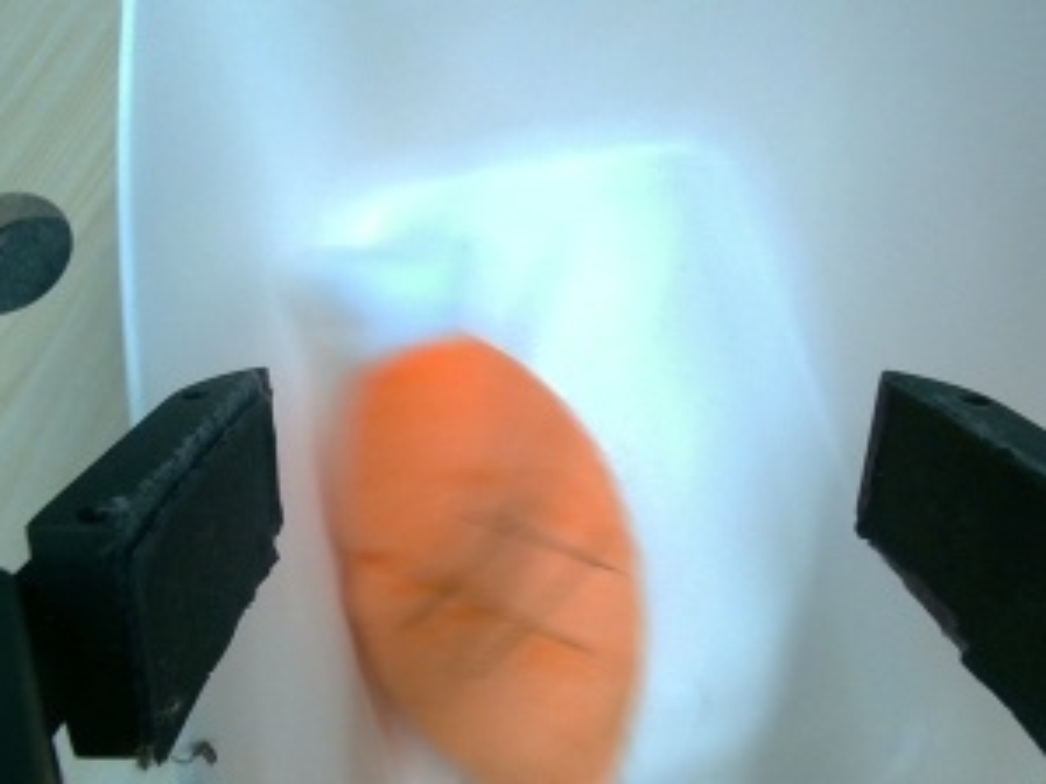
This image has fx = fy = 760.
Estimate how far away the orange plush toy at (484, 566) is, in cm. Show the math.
Actual size ≈ 7.4 cm
Opposite edges: (344, 590), (630, 542)
Apparent size = √((630 - 344)² + (590 - 542)²) = 290 px
Distance = focal length · actual size / apparent size = 760 · 7.4 / 290 = 19.4 cm
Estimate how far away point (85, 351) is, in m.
0.262
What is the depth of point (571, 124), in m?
0.279
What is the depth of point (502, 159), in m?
0.282
